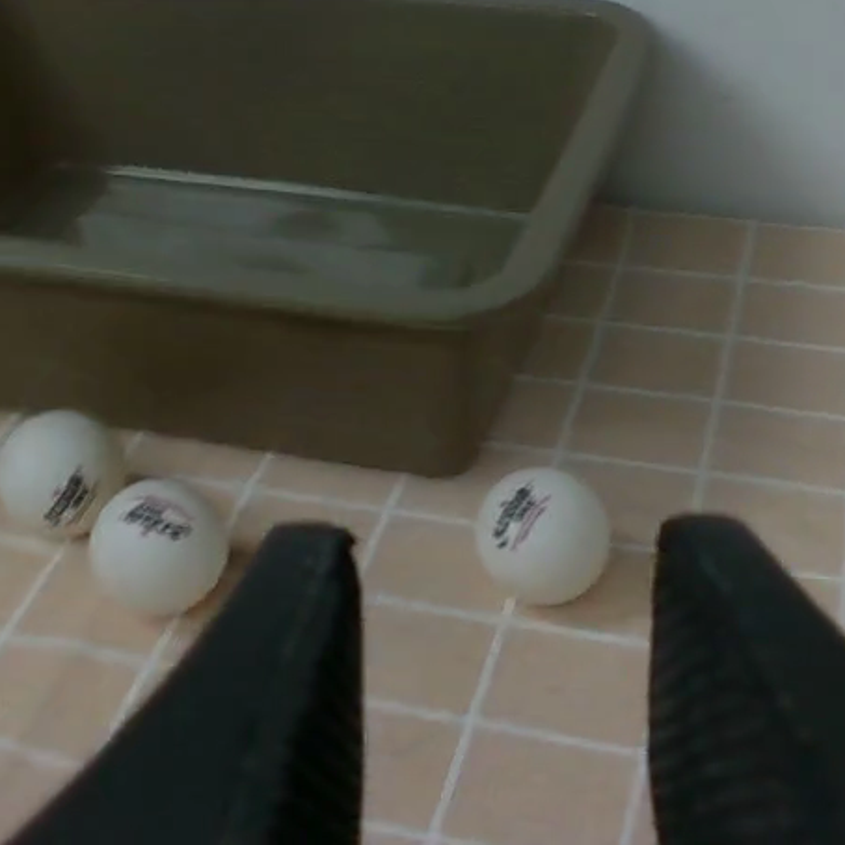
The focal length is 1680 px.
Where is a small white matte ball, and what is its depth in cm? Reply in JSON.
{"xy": [60, 456], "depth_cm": 52.1}
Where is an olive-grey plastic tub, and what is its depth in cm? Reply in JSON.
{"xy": [175, 200], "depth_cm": 71.8}
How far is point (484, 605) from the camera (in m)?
0.506
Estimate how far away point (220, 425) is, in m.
0.565
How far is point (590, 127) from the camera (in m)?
0.572
